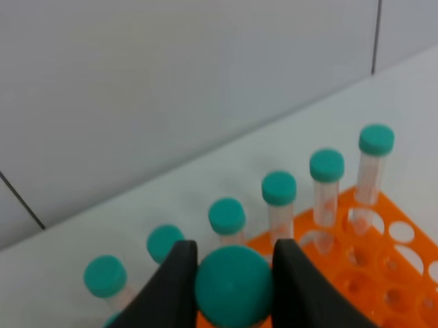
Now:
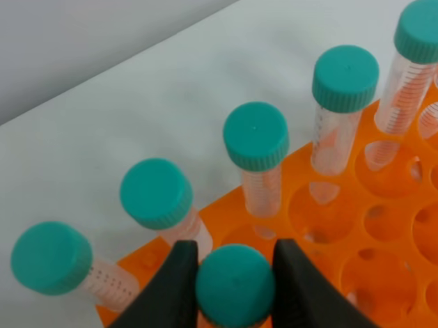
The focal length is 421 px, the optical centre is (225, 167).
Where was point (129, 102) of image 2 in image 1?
[147, 210]
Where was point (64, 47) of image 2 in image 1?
[103, 171]
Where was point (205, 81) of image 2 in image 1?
[203, 195]
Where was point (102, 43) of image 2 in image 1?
[130, 168]
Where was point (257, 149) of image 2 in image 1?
[223, 229]
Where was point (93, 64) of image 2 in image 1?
[122, 183]
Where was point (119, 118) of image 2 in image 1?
[138, 221]
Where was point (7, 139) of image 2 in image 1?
[54, 237]
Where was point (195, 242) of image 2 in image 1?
on the gripper
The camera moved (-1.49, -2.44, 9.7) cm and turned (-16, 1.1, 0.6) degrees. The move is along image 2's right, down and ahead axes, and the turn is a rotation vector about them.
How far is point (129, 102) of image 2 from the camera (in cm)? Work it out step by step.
Match in image 1: (147, 210)
Lens distortion: small
Without the rotation = (147, 210) rotated by (16, -1.1, -0.6) degrees = (138, 92)
Parallax in y = 92 − 102 = -10 px
Pixels from centre = 92 − 167 = -75 px
Depth = (focal length × move down − pixels from centre × move ahead) / parallax = (421 × (-2.44) − (-75) × 9.7) / (-10) = (-1027.24 − (-727.5)) / (-10) = -299.74 / (-10) = 30.0 cm
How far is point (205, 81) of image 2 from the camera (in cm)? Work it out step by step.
Match in image 1: (203, 195)
Lens distortion: small
Without the rotation = (203, 195) rotated by (16, -1.1, -0.6) degrees = (194, 76)
Parallax in x = 194 − 205 = -11 px
Pixels from centre = 194 − 225 = -31 px
Depth = (focal length × move right − pixels from centre × move ahead) / parallax = (421 × (-1.49) − (-31) × 9.7) / (-11) = (-627.29 − (-300.7)) / (-11) = -326.59 / (-11) = 29.7 cm
